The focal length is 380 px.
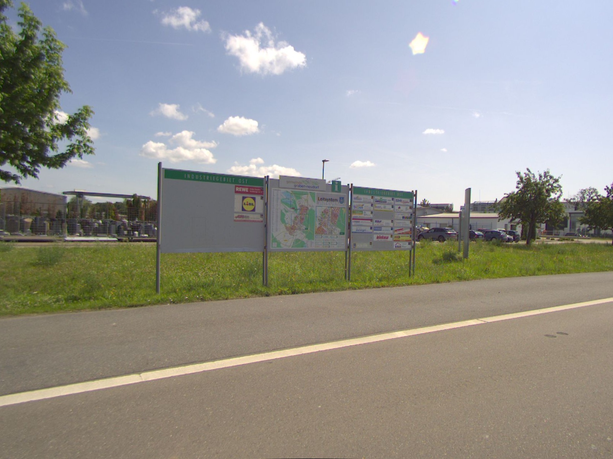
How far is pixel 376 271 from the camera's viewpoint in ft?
38.6

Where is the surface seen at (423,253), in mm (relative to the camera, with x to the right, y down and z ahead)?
(5128, 984, 16434)

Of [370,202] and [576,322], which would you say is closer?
[576,322]

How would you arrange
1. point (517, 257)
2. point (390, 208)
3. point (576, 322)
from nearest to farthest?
point (576, 322) → point (390, 208) → point (517, 257)

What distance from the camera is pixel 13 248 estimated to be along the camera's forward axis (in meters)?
11.3

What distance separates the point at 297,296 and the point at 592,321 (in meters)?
5.52

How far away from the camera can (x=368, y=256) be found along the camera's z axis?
13.8 meters

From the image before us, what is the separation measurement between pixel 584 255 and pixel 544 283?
11.4 meters

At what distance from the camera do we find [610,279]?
12336 mm

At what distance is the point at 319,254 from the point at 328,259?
1007 millimetres

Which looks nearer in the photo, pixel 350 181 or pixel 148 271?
pixel 148 271

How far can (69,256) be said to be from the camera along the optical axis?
10.5 meters

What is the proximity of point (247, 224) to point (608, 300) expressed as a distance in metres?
8.61

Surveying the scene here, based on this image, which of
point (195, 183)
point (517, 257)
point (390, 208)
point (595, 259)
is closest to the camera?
point (195, 183)

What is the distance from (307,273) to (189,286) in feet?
11.0

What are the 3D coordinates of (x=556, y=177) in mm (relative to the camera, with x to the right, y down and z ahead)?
(18132, -3629, 27110)

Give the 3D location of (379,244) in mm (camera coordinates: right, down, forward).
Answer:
(2233, 450, 11468)

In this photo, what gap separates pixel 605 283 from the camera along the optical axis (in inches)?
447

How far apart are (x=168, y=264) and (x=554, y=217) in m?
26.8

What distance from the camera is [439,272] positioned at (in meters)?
12.3

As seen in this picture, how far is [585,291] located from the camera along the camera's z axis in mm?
9640

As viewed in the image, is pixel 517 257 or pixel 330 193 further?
pixel 517 257

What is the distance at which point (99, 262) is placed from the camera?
9.90 metres
